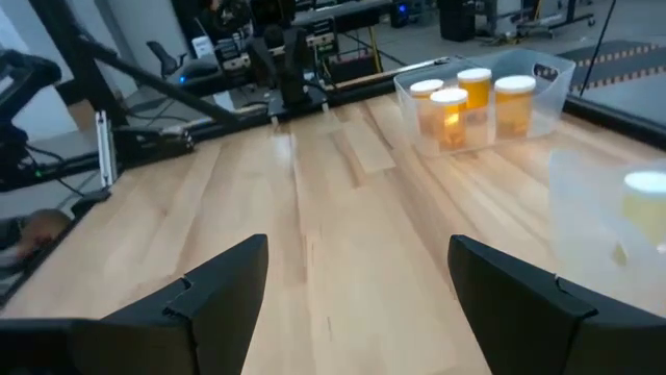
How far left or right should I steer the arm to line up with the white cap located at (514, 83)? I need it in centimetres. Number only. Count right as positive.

+21.3

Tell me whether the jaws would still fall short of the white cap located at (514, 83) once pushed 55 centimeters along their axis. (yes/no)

No.

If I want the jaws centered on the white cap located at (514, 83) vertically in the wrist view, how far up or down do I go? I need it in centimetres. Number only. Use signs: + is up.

+3.3

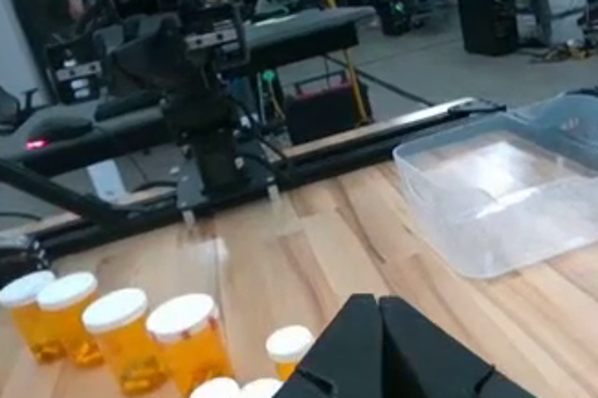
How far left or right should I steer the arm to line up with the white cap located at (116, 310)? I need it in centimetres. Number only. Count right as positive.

-15.7

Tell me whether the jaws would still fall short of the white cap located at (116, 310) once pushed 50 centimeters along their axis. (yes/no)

No.

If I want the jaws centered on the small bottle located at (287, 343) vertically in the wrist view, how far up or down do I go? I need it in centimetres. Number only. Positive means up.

-12.9

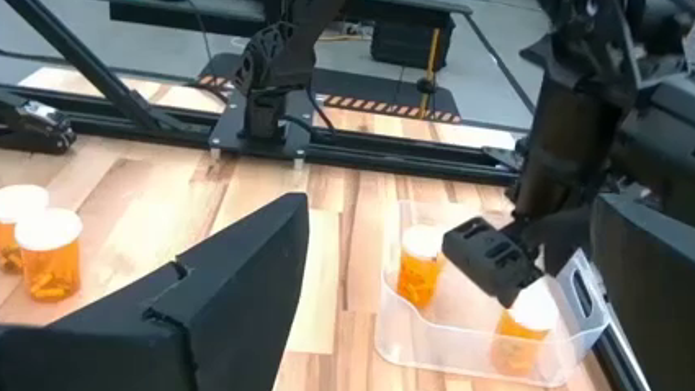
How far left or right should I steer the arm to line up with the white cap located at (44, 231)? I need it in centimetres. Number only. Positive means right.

-30.5

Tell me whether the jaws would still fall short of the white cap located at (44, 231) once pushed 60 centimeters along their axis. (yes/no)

No.

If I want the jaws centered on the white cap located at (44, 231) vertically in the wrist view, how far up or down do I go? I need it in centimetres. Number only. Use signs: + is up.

-17.6

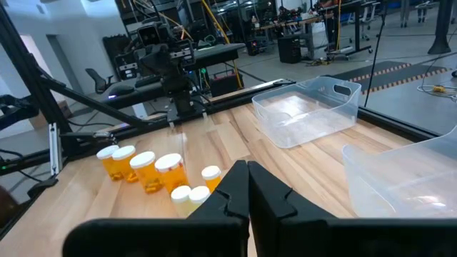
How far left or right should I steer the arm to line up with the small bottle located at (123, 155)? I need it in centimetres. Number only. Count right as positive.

-21.3

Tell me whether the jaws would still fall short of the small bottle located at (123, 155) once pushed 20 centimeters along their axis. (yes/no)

Yes.

